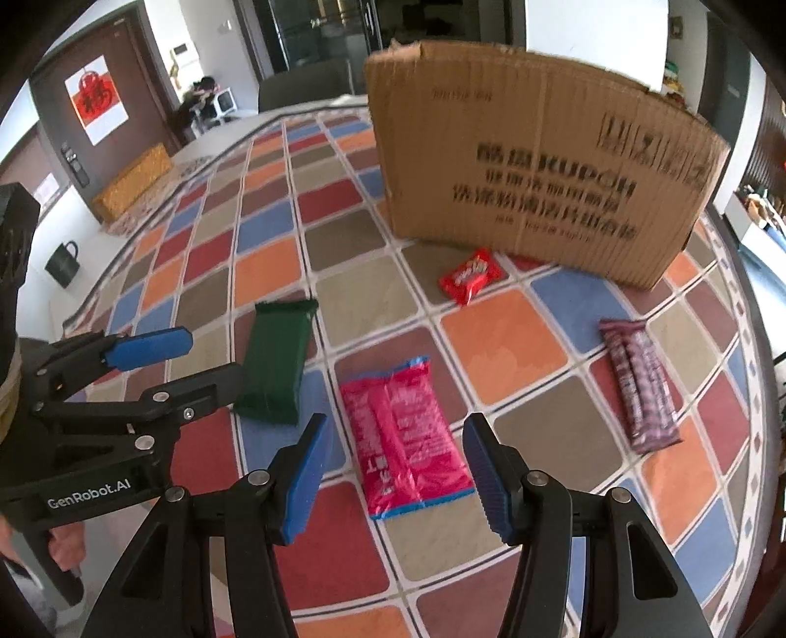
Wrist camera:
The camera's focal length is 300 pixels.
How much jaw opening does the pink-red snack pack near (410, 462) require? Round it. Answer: 5 cm.
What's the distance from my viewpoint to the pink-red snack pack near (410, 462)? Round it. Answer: 14 cm.
